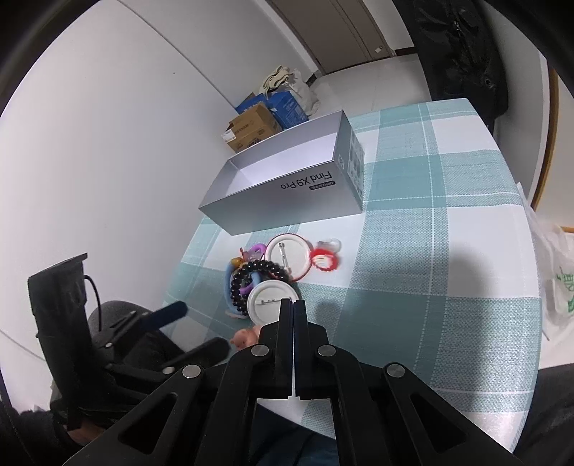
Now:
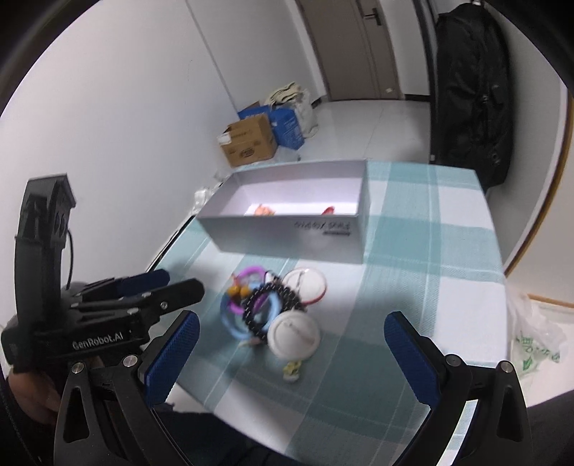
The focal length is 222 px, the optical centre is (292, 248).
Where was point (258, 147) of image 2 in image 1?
[264, 134]
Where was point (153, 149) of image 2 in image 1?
[162, 164]
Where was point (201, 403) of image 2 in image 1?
hidden
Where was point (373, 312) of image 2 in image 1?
[378, 258]
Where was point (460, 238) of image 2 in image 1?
[463, 165]
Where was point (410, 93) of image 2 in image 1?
[400, 48]
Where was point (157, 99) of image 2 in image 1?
[152, 117]
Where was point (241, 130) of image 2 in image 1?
[243, 123]
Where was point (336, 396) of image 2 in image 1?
hidden
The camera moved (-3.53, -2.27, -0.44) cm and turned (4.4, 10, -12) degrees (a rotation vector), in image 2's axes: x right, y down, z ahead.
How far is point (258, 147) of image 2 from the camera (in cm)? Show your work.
In image 1: (264, 134)
Lens distortion: too large to triangulate
Estimated depth ≈ 107.9 cm
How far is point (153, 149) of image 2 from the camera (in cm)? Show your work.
In image 1: (162, 164)
Lens distortion: too large to triangulate
Estimated depth ≈ 81.9 cm
